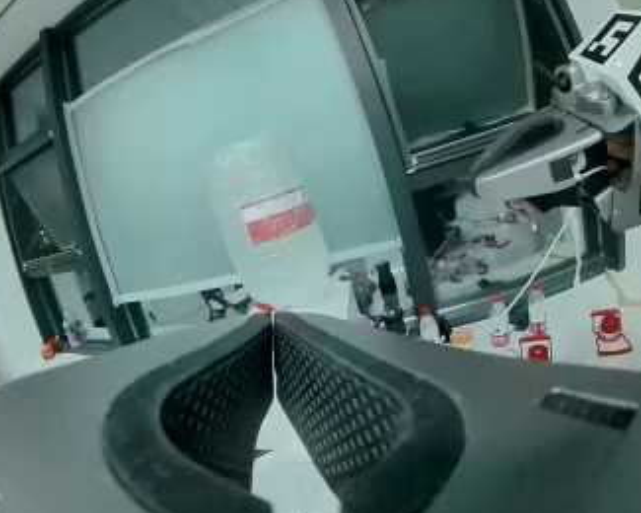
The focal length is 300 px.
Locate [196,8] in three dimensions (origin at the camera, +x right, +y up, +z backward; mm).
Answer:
(-617, 1268, -1100)

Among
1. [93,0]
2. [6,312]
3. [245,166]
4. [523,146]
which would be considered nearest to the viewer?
[523,146]

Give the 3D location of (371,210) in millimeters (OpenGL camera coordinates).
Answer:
(221, 192, -1278)

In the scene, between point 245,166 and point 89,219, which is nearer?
point 245,166

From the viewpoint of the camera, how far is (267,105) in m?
1.163

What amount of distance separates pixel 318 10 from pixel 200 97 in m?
0.684

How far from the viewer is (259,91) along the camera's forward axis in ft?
3.757

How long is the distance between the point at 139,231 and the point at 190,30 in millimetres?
1154

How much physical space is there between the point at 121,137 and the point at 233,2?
3.131 feet

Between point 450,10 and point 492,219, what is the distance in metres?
0.984

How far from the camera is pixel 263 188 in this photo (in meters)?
0.678

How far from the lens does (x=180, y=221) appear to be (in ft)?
4.601

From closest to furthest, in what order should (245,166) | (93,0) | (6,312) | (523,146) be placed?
(523,146) → (245,166) → (93,0) → (6,312)

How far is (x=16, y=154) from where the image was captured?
1322 millimetres

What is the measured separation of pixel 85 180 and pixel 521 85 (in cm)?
239.4

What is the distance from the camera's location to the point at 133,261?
1527 millimetres

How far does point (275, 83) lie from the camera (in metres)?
1.127

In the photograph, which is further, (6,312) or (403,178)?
(6,312)

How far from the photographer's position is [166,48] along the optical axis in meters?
1.088

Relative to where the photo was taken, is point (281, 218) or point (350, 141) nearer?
point (281, 218)

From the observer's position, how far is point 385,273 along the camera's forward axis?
53.67 inches

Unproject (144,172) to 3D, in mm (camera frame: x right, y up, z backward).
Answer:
(-913, 405, -1336)

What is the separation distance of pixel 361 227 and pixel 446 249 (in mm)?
481
